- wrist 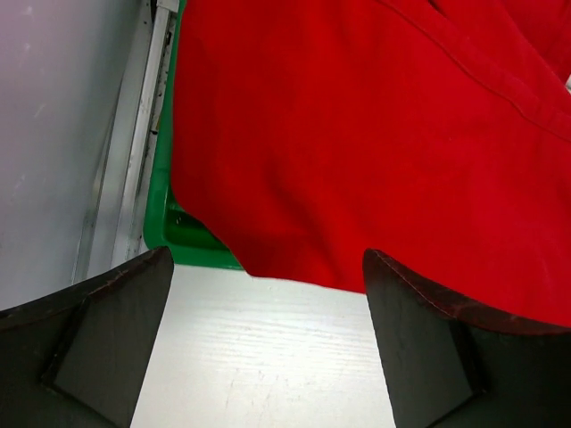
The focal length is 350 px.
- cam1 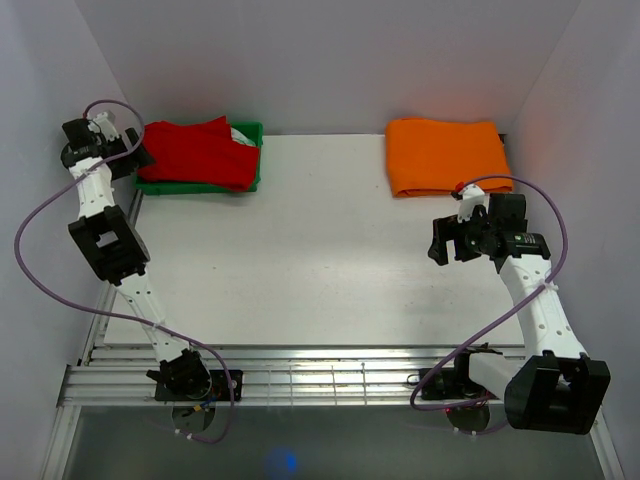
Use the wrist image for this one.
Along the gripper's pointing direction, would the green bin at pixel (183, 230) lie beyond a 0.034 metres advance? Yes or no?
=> yes
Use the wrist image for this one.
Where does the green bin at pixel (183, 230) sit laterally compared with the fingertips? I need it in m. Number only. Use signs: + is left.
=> +0.052
